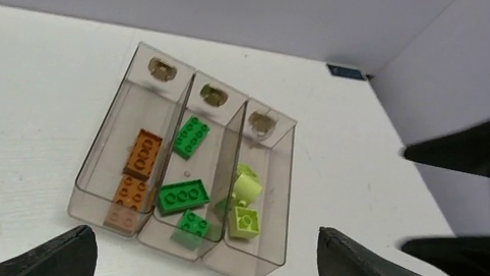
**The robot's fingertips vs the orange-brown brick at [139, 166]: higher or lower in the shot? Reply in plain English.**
The robot's fingertips are lower in the shot.

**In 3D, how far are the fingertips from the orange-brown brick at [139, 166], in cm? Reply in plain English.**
Measured from the fingertips, the orange-brown brick at [139, 166] is 33.8 cm away.

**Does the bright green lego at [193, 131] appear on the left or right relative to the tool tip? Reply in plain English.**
In this image, the bright green lego at [193, 131] sits on the gripper's left.

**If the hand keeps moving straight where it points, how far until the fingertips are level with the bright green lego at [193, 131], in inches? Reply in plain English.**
In the gripper's forward direction, the gap from the tips to the bright green lego at [193, 131] measures 12.6 in.

